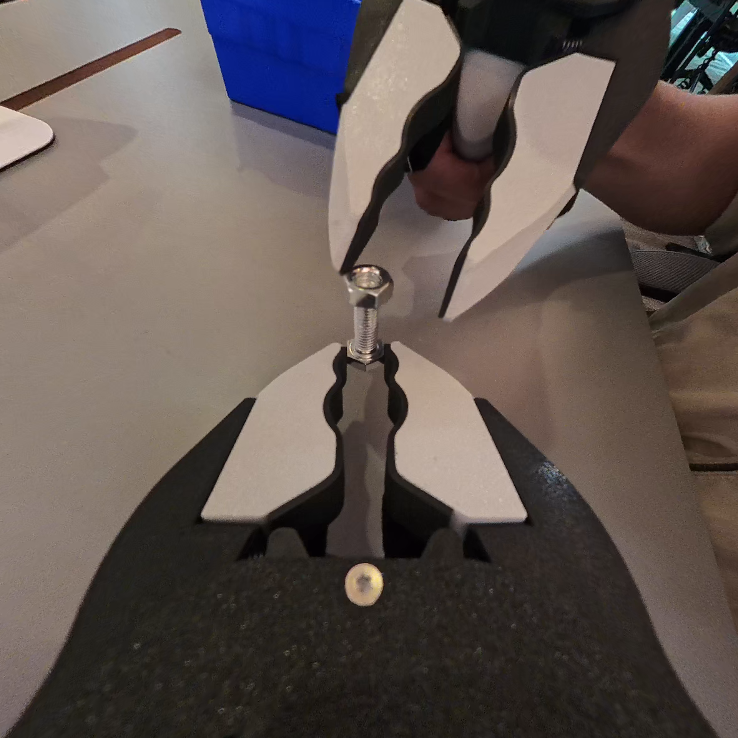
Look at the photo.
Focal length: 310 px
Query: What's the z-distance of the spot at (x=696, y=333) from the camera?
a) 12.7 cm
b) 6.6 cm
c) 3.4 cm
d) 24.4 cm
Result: d
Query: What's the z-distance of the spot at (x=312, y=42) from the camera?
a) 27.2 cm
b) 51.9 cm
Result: a
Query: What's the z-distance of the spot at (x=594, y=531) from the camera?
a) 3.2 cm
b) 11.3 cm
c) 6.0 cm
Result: c
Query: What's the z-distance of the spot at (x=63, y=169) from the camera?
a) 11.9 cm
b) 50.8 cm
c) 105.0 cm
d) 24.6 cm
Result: d
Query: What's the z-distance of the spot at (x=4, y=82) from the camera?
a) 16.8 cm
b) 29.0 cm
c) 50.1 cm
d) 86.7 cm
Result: b
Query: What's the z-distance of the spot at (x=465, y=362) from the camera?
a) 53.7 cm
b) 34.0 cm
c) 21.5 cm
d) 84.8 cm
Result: c
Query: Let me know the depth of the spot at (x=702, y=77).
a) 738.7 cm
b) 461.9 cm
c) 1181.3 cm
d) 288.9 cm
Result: d
